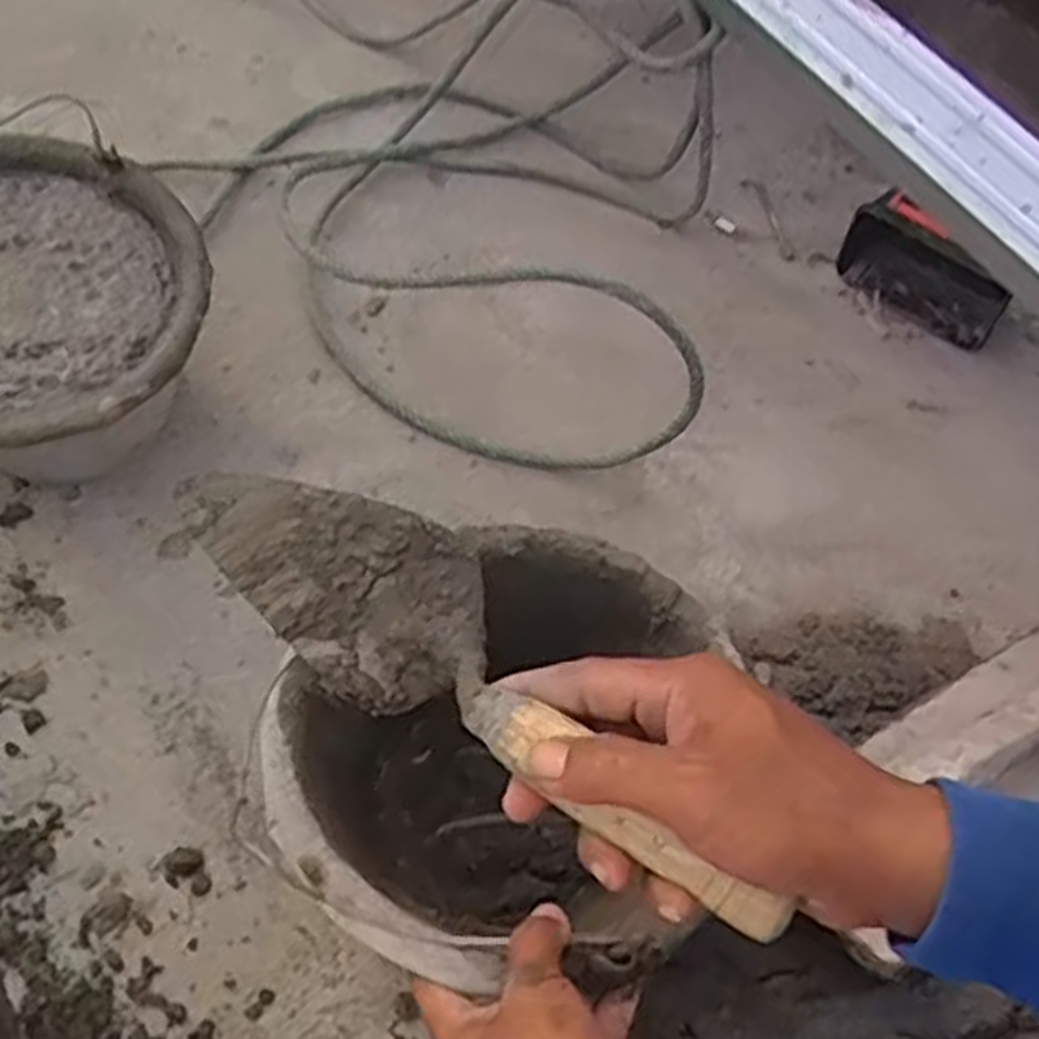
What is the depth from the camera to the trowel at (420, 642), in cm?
42.2
